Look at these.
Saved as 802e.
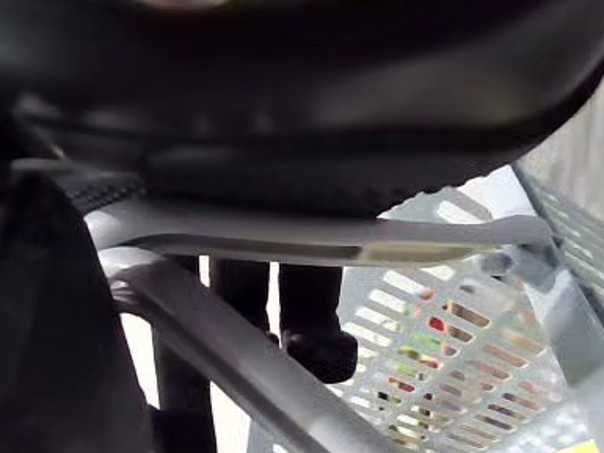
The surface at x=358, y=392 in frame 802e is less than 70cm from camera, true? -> Yes
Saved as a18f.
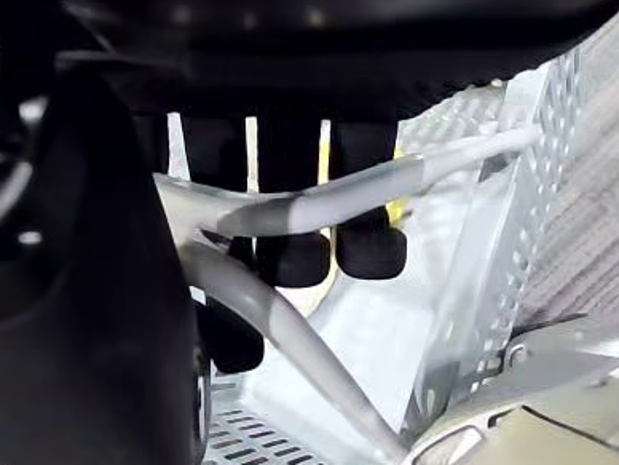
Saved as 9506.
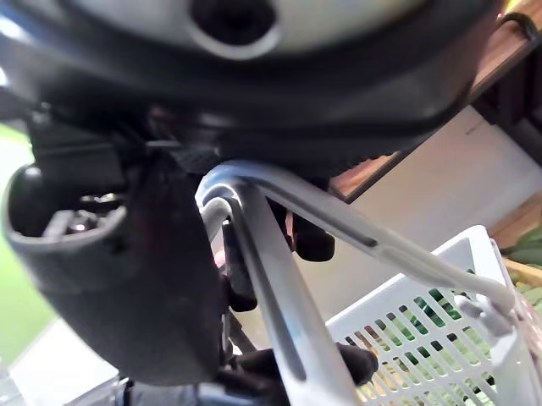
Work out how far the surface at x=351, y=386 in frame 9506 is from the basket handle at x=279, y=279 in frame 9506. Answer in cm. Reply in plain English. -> A straight line from the surface at x=351, y=386 in frame 9506 to the basket handle at x=279, y=279 in frame 9506 would be 3.1cm long.
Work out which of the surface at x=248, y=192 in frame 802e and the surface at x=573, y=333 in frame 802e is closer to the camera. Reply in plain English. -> For the surface at x=248, y=192 in frame 802e versus the surface at x=573, y=333 in frame 802e, closer to the camera is the surface at x=248, y=192 in frame 802e.
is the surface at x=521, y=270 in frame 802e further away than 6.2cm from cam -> Yes
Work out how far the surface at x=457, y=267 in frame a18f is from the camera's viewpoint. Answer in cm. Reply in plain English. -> The surface at x=457, y=267 in frame a18f is at a depth of 20.4cm.
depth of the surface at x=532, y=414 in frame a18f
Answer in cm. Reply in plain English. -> The surface at x=532, y=414 in frame a18f is at a depth of 14.3cm.
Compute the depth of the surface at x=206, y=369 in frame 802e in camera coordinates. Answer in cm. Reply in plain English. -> The image puts the surface at x=206, y=369 in frame 802e at a depth of 7.9cm.
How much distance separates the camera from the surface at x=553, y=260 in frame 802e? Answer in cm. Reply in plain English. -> By my estimate, the surface at x=553, y=260 in frame 802e is 14.2cm from the camera.
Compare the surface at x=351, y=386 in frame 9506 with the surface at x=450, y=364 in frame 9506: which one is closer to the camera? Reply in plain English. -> Depth-wise, of the surface at x=351, y=386 in frame 9506 and the surface at x=450, y=364 in frame 9506, the nearer is the surface at x=351, y=386 in frame 9506.
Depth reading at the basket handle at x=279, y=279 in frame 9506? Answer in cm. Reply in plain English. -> The basket handle at x=279, y=279 in frame 9506 has a depth from the camera of 6.7cm.
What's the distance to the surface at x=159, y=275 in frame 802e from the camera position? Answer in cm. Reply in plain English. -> The surface at x=159, y=275 in frame 802e is at a depth of 8.1cm.
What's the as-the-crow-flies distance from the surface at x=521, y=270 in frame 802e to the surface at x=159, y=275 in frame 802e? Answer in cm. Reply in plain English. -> The segment joining the surface at x=521, y=270 in frame 802e and the surface at x=159, y=275 in frame 802e has a length of 10.7cm.
